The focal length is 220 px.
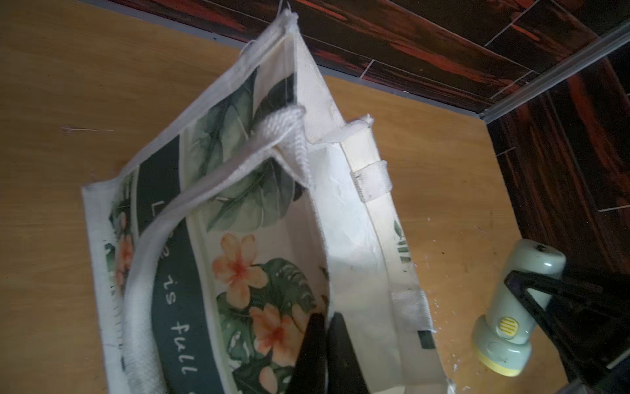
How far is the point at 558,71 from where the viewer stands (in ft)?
1.91

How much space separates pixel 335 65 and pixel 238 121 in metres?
0.47

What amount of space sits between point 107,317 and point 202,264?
0.20m

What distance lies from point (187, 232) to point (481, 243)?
2.157ft

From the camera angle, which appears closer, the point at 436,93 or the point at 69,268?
the point at 69,268

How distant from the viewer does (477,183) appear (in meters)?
0.64

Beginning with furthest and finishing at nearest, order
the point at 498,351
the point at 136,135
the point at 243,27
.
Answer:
1. the point at 243,27
2. the point at 136,135
3. the point at 498,351

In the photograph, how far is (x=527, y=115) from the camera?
656 millimetres

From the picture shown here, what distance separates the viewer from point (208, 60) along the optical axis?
1.276 ft

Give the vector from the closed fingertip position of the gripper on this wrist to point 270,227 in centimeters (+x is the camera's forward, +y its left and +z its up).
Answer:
(1.9, 2.6, 3.6)

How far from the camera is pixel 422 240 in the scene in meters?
0.48

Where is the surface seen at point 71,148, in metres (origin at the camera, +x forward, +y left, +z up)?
(0.270, 0.306, 0.056)

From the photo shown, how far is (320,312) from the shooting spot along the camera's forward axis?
92mm

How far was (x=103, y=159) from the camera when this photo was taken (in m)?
0.28

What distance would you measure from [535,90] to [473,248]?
47.8cm

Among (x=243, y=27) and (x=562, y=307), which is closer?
(x=562, y=307)

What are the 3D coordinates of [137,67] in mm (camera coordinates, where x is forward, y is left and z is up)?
(332, 276, 184)

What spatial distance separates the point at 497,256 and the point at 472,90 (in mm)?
450

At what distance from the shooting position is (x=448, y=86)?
2.068 ft

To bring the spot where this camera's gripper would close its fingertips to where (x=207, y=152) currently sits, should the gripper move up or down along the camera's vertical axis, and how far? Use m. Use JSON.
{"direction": "up", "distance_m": 0.078}

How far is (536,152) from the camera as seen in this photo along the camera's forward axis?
0.64 m

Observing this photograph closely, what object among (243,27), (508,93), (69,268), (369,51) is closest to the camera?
(69,268)

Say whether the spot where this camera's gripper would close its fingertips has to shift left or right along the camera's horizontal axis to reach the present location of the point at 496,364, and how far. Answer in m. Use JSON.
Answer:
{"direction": "right", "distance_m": 0.162}

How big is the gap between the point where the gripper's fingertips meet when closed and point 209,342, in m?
0.08

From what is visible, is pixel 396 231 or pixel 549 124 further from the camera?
pixel 549 124

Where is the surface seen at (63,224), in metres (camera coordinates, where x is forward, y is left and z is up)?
(0.248, 0.290, -0.028)

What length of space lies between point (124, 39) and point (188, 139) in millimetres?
329
